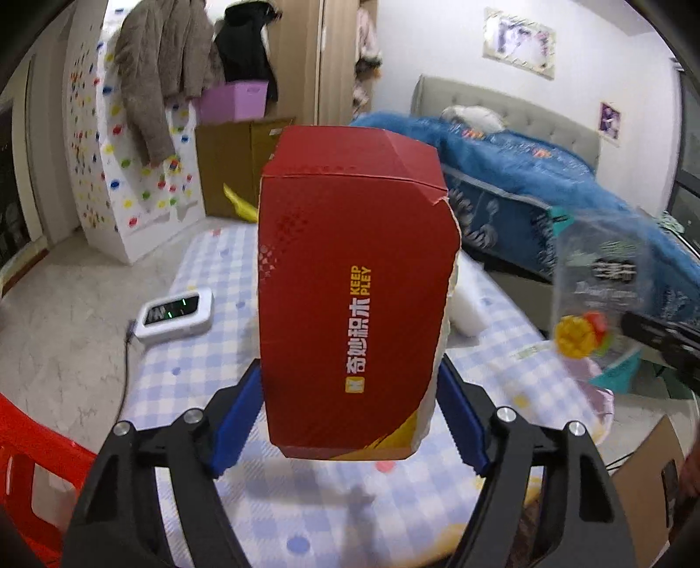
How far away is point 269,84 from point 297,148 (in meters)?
1.670

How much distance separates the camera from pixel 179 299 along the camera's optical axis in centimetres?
26.1

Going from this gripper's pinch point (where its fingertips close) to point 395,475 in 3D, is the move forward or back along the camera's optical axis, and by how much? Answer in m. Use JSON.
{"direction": "forward", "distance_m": 0.027}

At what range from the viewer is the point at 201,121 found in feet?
3.725

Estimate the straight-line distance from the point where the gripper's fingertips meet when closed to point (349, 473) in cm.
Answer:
9.3

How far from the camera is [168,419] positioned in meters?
0.170

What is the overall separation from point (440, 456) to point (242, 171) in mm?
1486

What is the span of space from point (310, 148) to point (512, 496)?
12.5 cm

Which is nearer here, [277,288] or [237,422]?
[237,422]

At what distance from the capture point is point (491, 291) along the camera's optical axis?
0.339 metres

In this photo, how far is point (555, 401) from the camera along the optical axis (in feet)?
0.648

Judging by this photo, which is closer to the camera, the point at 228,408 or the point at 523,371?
the point at 228,408

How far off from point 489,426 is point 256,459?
0.163m

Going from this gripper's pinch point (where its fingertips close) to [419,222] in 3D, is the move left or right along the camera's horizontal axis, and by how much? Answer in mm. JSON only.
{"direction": "right", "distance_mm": 26}

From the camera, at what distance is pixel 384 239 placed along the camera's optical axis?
0.307 feet

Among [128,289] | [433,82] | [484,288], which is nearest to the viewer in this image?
[484,288]

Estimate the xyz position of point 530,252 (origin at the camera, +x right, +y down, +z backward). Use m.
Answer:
(0.447, -0.106, -0.550)

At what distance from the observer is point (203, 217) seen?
1499 millimetres

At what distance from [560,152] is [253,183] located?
7.787 feet

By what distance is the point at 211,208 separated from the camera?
147.2 centimetres

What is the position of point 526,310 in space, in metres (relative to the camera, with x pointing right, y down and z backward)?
(0.526, 0.044, -0.677)

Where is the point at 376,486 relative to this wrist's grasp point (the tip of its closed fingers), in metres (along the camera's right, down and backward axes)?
(0.019, 0.096, -0.019)

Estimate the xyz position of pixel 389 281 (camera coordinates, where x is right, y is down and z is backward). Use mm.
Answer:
(14, -5, -97)

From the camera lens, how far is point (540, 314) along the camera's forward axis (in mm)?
666

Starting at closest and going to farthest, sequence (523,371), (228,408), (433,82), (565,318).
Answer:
(228,408), (565,318), (523,371), (433,82)

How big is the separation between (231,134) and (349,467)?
1.495 meters

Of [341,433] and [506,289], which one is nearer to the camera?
[341,433]
